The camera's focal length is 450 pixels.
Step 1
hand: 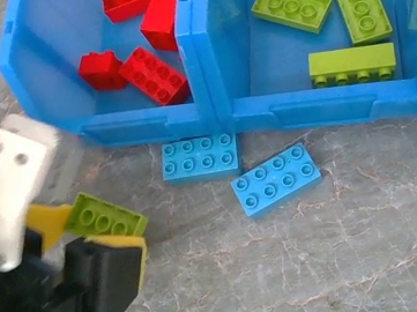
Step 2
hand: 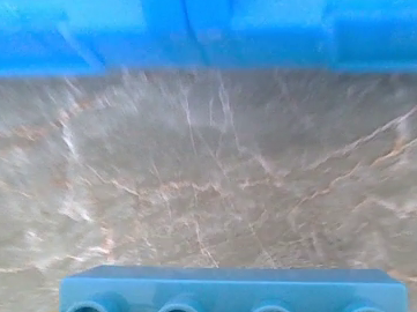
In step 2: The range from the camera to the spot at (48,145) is 19.9 centimeters.
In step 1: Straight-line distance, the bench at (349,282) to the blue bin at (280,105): 13.8 centimeters.
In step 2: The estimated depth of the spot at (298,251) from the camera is 16.5 centimeters.
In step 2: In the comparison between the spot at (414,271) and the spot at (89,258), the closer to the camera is the spot at (414,271).
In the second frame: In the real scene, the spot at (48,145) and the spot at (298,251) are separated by 11.5 centimeters, point to point.
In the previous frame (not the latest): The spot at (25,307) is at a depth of 24.6 centimeters.
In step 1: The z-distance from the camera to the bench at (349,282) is 31.9 centimeters.
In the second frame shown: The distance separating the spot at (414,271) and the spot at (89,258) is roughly 12.4 centimeters.
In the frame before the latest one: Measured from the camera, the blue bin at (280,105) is 32.1 centimeters away.
